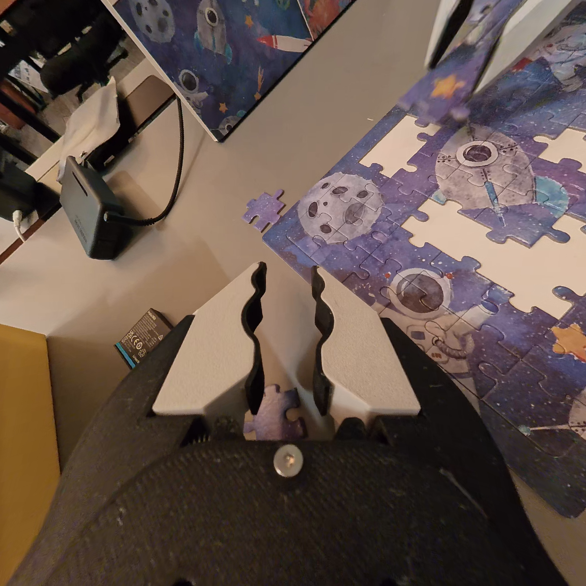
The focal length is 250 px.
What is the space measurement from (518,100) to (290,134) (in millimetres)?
166

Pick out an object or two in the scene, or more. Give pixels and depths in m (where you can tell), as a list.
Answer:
- puzzle box [222, 47]: 0.223 m
- black charger [88, 215]: 0.228 m
- small battery [139, 341]: 0.185 m
- yellow block [22, 412]: 0.181 m
- cable [181, 159]

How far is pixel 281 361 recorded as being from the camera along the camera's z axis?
157 millimetres

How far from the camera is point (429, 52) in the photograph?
14.7 cm

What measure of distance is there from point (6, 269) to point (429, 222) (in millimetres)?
475

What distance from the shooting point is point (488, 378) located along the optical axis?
0.120m

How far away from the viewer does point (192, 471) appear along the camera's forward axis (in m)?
0.048

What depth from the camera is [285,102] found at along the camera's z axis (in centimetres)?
24.6

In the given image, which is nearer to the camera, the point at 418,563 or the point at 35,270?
the point at 418,563

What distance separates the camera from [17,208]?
33.1cm

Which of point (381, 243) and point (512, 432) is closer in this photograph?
point (512, 432)

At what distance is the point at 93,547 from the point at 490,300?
0.169 m

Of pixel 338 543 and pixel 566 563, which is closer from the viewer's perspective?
pixel 338 543

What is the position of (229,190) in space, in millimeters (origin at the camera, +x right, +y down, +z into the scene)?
(-59, -95, 228)

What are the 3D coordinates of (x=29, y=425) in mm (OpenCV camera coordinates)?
(-193, 97, 180)

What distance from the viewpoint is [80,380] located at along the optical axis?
0.678 ft

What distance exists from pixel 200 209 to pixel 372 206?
0.156 m

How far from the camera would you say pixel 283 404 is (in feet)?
0.483
